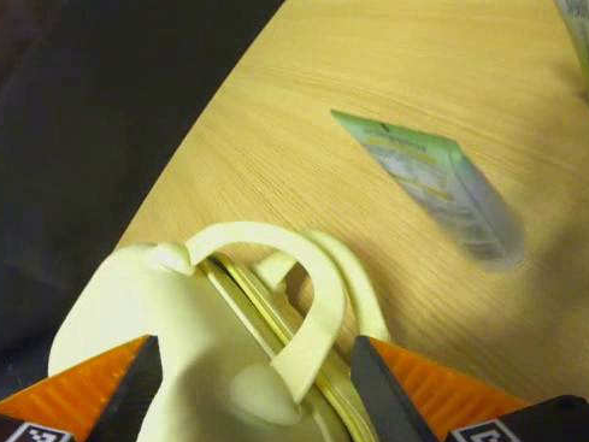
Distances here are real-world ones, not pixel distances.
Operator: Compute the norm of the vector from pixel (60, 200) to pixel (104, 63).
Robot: 27.8 centimeters or so.
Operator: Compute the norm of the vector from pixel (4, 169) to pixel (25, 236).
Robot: 15.4 centimeters or so.
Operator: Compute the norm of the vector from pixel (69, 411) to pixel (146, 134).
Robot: 60.3 centimeters or so.
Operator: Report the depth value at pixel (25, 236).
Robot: Looks like 57.0 centimeters.
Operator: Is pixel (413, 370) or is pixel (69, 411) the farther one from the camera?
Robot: Pixel (413, 370) is deeper.
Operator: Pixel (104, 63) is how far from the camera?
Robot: 49.4 centimeters, roughly.
